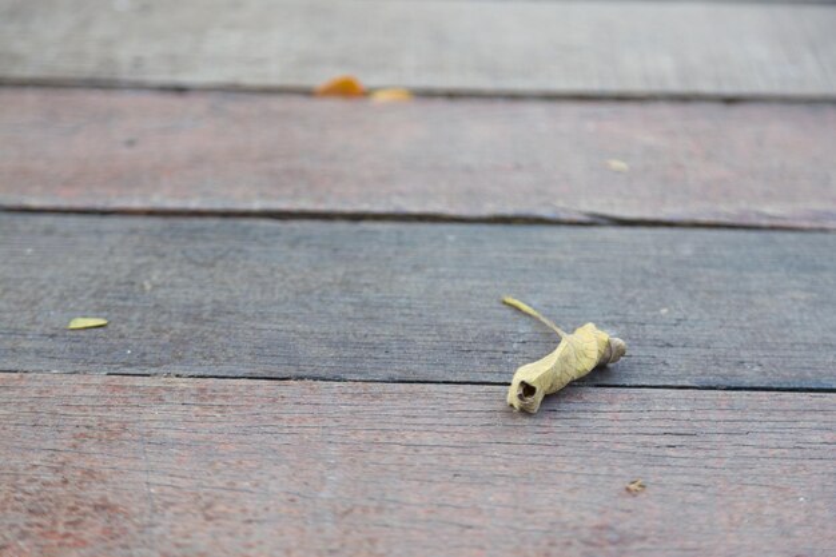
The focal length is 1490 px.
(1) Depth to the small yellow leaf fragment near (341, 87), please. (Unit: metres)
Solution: 0.836 metres
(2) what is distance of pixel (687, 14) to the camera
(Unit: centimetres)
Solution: 95.5 centimetres
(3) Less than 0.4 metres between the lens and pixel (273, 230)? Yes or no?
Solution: no
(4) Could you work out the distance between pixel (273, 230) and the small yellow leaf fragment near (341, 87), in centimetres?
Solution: 17.1 centimetres
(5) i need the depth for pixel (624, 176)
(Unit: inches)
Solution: 29.3 inches
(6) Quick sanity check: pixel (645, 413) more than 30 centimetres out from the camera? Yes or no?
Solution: yes
